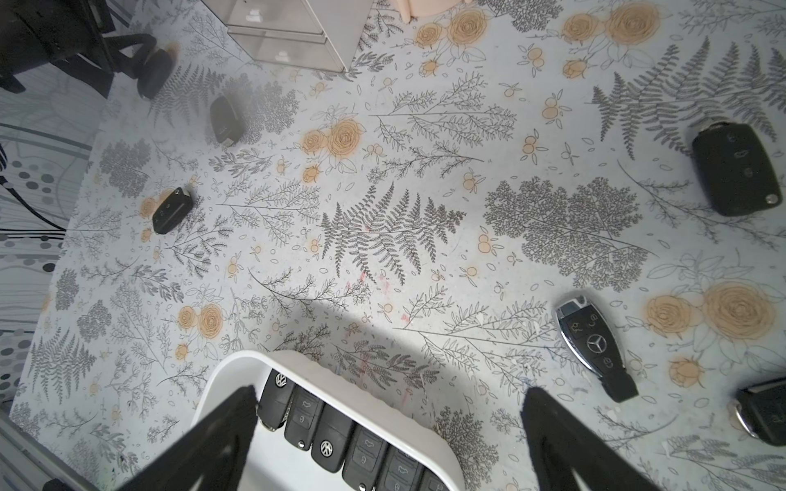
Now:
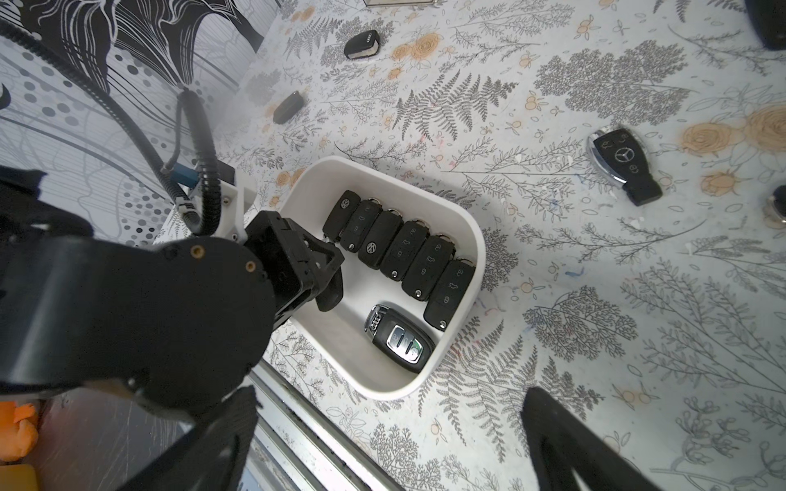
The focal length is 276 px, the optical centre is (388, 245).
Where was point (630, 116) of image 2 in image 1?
[592, 276]
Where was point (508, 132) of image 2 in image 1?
[464, 281]
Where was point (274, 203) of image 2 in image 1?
[183, 355]
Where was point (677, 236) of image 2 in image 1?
[653, 433]
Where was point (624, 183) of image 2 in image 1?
[600, 377]
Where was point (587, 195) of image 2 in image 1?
[560, 375]
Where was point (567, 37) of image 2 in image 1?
[513, 157]
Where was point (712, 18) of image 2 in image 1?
[660, 159]
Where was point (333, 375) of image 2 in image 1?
out of view
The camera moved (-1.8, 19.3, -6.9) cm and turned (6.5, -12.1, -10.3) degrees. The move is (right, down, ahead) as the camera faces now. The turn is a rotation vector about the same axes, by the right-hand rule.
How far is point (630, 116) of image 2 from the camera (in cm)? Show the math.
In image 1: (592, 276)
Lens distortion: small
Corrected for the turn = (592, 276) rotated by (-6.5, 12.1, 10.3) degrees = (694, 370)
Disparity in y = 370 - 116 = 254 px
Pixels from centre = 370 - 245 = 125 px
Depth = (focal length * move down - pixels from centre * move ahead) / disparity = (276 * 19.3 - 125 * (-6.9)) / 254 = (5326.8 - (-862.5)) / 254 = 6189.3 / 254 = 24.4 cm
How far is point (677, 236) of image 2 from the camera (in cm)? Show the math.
In image 1: (653, 433)
Lens distortion: small, but non-square pixels can throw off triangulation
Depth: about 21.2 cm
